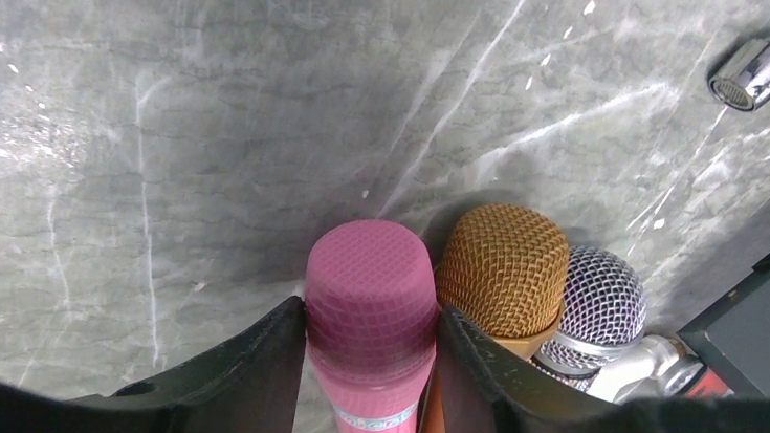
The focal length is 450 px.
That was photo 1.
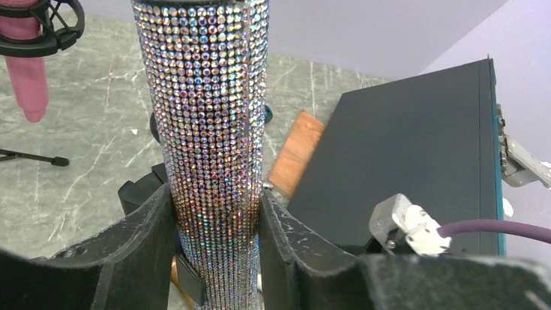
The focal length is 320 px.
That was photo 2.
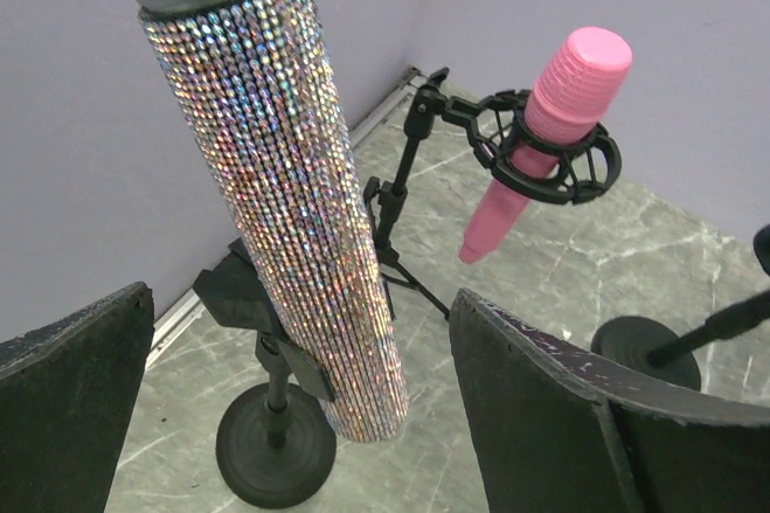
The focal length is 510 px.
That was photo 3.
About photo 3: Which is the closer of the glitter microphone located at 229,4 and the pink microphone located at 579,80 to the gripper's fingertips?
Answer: The glitter microphone
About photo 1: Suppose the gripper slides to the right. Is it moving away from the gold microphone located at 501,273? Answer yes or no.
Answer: No
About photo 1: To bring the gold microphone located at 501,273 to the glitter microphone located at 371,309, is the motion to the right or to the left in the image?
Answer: Left
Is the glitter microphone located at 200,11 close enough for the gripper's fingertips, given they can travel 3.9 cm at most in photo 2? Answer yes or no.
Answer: No
